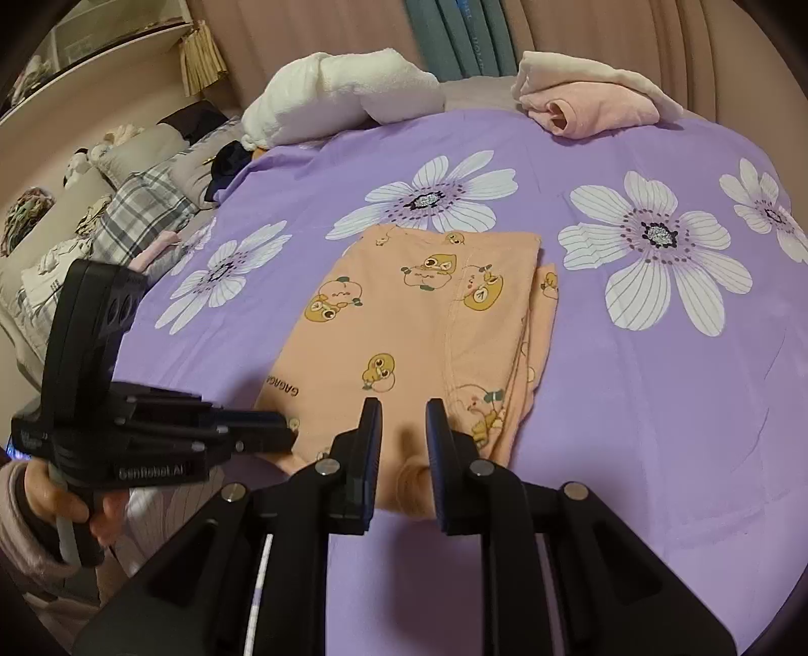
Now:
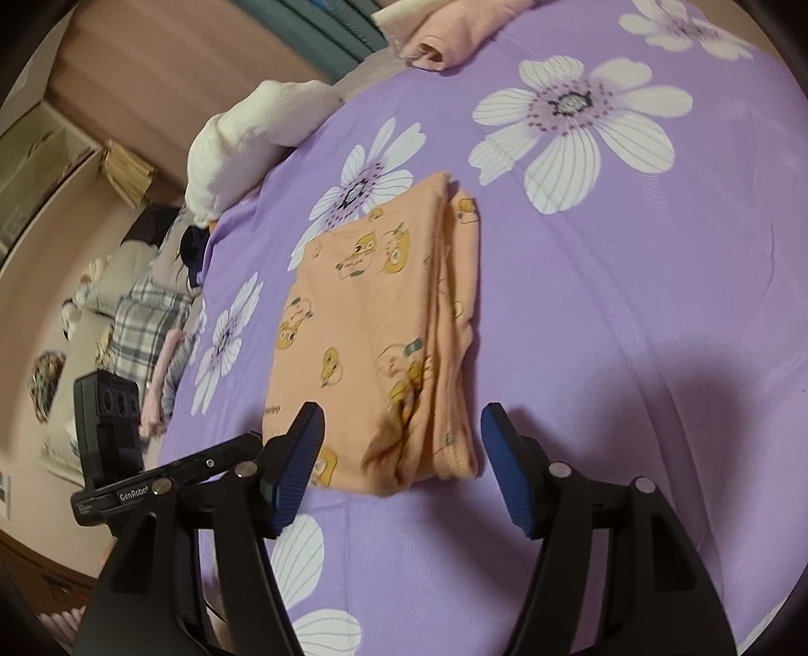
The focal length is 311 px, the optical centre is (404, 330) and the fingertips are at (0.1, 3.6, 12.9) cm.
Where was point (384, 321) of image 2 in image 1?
[463, 356]
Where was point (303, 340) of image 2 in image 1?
[343, 325]
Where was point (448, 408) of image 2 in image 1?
[506, 459]
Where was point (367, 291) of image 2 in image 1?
[439, 314]
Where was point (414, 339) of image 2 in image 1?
[497, 389]
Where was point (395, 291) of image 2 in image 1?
[474, 329]
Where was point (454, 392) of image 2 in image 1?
[510, 447]
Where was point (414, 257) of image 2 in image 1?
[511, 309]
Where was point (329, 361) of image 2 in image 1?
[378, 365]
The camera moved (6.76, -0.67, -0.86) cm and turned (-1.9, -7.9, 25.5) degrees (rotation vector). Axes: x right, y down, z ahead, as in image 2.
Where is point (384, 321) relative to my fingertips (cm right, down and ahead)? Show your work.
Same point in image 1: (463, 356)
Lens distortion: small
Without the rotation = (463, 356) rotated by (1.9, 7.9, -25.5) degrees = (511, 308)
Disparity in x = 511 − 384 = 127 px
Pixels from centre = 511 − 404 = 107 px
Depth = (focal length × move right − pixels from centre × move ahead) ÷ disparity = (311 × 6.76 − 107 × (-0.86)) ÷ 127 = (2102.36 − (-92.02)) ÷ 127 = 2194.38 ÷ 127 = 17.3 cm
Right of the camera = (x − centre x) × depth ÷ focal length = (384 − 404) × 17.3 ÷ 311 = -1.1 cm
Down from the camera = (y − centre y) × depth ÷ focal length = (321 − 330) × 17.3 ÷ 311 = -0.5 cm
Offset = (right, down, depth) − fingertips = (-1.1, -0.5, 17.3) − (0.1, 3.6, 12.9) = (-1.2, -4.1, 4.4) cm
Between the fingers? no
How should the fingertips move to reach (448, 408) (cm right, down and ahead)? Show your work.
Same point in image 1: (506, 459)
Lens distortion: too large to triangulate
Depth ≈ 13.6 cm
Right of the camera = (x − centre x) × depth ÷ focal length = (448 − 404) × 13.6 ÷ 311 = 1.9 cm
Down from the camera = (y − centre y) × depth ÷ focal length = (408 − 330) × 13.6 ÷ 311 = 3.4 cm
Offset = (right, down, depth) − fingertips = (1.9, 3.4, 13.6) − (0.1, 3.6, 12.9) = (1.8, -0.2, 0.7) cm
Between the fingers? maybe
